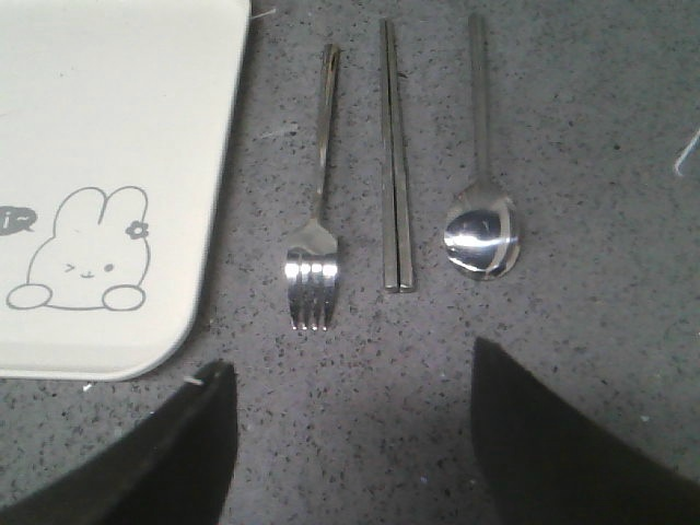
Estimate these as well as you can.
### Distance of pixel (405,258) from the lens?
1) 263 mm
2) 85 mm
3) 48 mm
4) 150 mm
1

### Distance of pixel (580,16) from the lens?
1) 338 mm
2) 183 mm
1

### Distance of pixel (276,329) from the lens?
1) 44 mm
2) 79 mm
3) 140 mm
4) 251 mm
4

